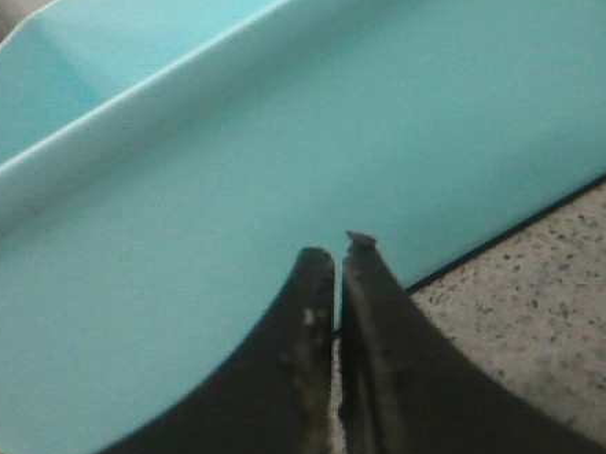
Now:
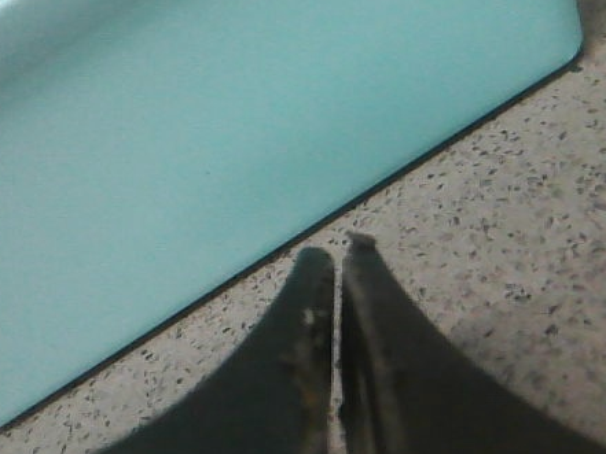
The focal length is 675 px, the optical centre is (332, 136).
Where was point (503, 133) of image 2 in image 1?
[580, 218]
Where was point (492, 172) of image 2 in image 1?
[570, 256]
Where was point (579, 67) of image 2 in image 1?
out of view
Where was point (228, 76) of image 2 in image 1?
[322, 156]
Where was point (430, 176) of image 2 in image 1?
[507, 257]
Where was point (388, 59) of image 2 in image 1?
[470, 144]
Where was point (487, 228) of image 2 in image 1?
[566, 313]
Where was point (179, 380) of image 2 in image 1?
hidden
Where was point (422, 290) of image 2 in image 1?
[501, 372]
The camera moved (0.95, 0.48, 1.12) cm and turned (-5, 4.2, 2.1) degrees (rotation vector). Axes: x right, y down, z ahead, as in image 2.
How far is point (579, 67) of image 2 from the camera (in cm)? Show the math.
In image 1: out of view, so can't triangulate
Depth by eye ≈ 20.7 cm
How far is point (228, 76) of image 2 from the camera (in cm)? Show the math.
In image 1: (322, 156)
Lens distortion: small
With the camera's turn undone = (322, 156) rotated by (5, -4.2, -2.1) degrees = (272, 98)
Parallax in x = 272 - 228 = 44 px
Pixels from centre = 272 - 332 = -60 px
Depth = (focal length · move right - pixels from centre · move ahead) / parallax = (675 · 0.95 - (-60) · 1.12) / 44 = (641.25 - (-67.2)) / 44 = 708.45 / 44 = 16.1 cm
